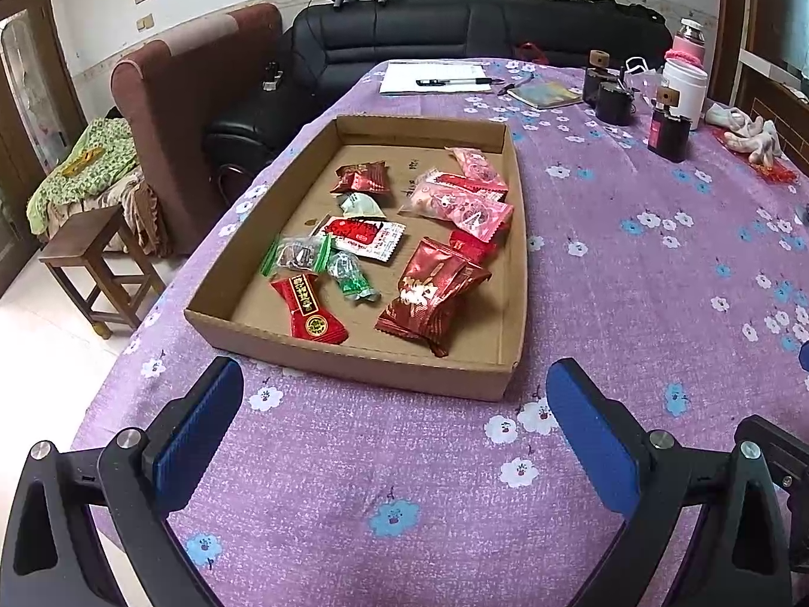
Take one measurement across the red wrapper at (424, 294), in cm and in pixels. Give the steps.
Actual size ≈ 3.9 cm
Edge pixels: (399, 280), (455, 311)
Apparent size = √((455 - 399)² + (311 - 280)²) = 64 px
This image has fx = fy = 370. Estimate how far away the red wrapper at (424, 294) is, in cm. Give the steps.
Distance = focal length · actual size / apparent size = 370 · 3.9 / 64 = 22.5 cm
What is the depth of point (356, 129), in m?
0.421
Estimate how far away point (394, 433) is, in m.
0.183
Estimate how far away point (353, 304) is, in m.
0.252
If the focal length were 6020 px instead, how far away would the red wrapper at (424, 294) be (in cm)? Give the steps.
Distance = focal length · actual size / apparent size = 6020 · 3.9 / 64 = 366.8 cm
